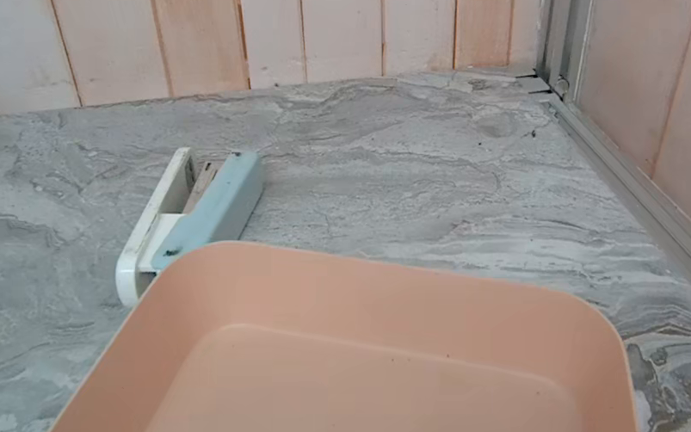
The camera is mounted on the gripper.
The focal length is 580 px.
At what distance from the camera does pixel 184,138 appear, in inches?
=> 16.8 inches.
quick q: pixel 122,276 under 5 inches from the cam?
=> No.
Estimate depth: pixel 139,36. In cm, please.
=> 46.3 centimetres.
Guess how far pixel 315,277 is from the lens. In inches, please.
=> 10.5 inches.
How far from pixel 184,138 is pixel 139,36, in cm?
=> 9.8 centimetres.
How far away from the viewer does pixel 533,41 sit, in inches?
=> 19.3 inches.
